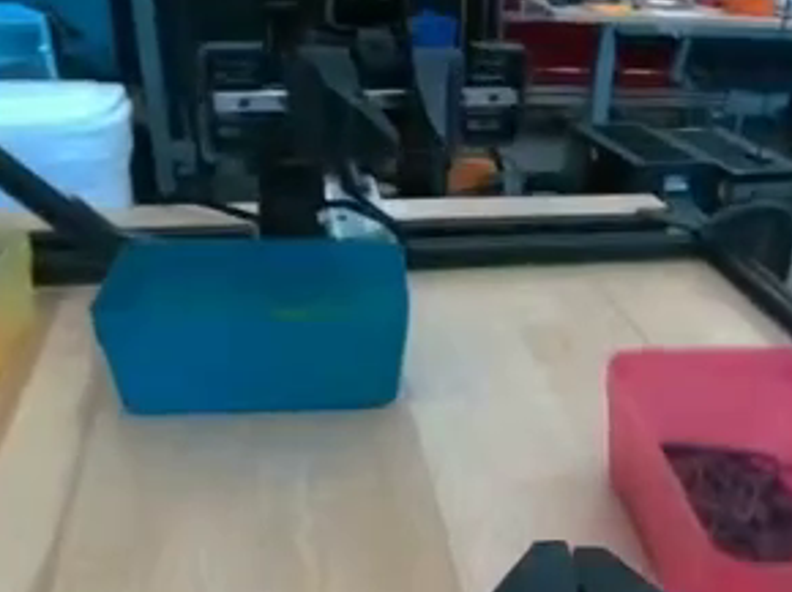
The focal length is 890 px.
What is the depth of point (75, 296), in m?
0.667
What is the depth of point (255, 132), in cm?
47.2
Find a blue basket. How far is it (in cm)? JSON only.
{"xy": [244, 323], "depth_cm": 50.4}
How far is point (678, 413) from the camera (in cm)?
50.9
